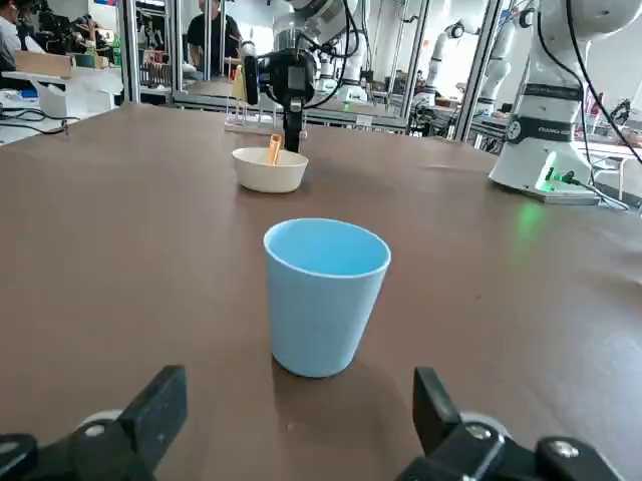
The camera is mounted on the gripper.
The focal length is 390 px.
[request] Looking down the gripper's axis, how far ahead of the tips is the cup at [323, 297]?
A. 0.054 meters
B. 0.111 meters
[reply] A
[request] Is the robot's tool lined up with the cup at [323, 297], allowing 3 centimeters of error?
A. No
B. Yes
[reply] B
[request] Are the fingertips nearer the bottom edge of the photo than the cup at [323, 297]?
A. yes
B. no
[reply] A
